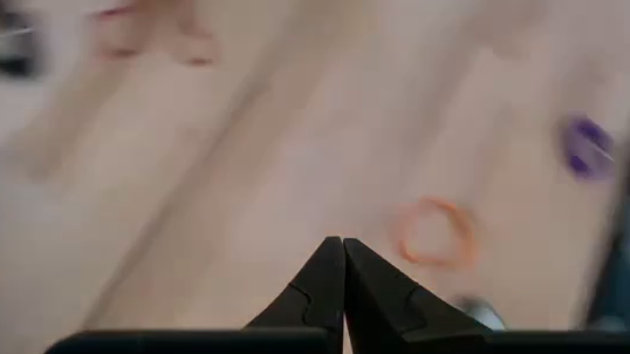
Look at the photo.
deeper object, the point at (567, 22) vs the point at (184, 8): The point at (567, 22)
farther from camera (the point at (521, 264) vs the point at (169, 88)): The point at (521, 264)
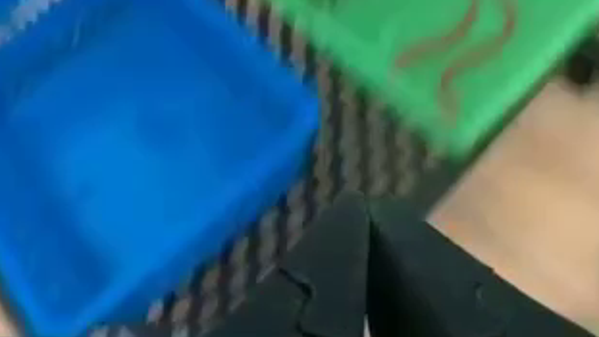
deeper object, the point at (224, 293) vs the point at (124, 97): The point at (124, 97)
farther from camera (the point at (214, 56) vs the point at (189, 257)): The point at (214, 56)
